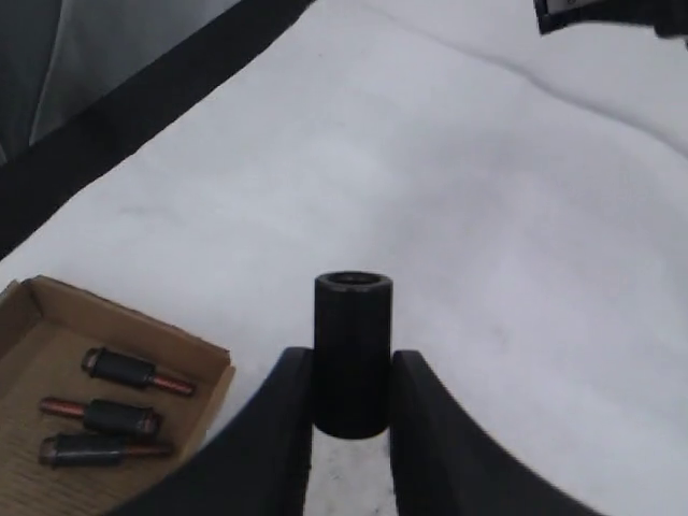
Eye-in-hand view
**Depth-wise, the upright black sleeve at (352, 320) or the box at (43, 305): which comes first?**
upright black sleeve

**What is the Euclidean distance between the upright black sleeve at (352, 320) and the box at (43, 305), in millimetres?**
315

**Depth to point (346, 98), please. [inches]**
20.6

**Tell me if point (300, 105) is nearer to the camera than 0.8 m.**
yes

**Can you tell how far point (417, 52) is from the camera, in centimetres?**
57.6

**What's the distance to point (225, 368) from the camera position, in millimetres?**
336

